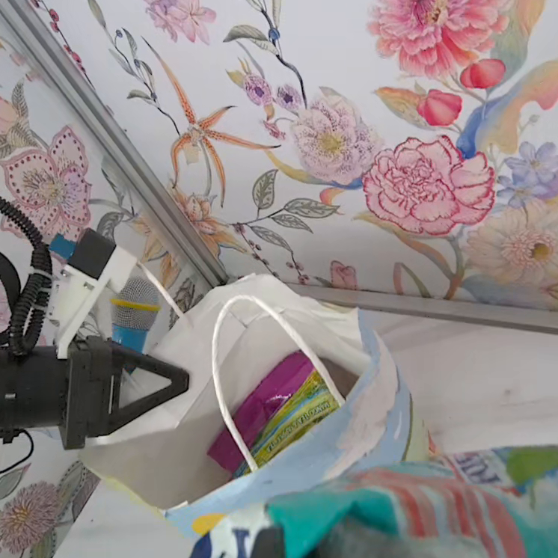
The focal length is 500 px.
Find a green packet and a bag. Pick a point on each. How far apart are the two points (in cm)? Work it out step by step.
Green packet: pixel (310, 403), depth ≈ 45.3 cm
Bag: pixel (225, 341), depth ≈ 45.2 cm
Gap across the image ≈ 9.3 cm
Depth gap = 45.3 - 45.2 = 0.1 cm
Distance = √(gap across the image² + depth gap²) = √(9.3² + 0.1²) = 9.3 cm
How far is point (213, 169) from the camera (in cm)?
73.1
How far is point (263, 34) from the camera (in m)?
0.52
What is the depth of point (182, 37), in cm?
57.8
